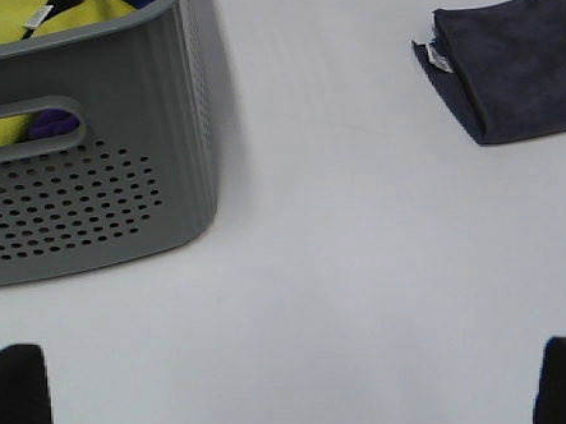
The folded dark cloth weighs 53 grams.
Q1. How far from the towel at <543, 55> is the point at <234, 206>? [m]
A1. about 0.288 m

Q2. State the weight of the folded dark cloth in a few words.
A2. 53 grams

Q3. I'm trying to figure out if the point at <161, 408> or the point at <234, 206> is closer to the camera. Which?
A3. the point at <161, 408>

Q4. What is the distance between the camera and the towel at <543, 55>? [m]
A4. about 0.526 m

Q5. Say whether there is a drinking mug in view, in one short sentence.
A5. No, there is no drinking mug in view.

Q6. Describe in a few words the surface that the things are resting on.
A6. A plain white tabletop

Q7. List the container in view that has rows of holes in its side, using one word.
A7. Basket

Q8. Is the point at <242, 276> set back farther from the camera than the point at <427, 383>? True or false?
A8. true

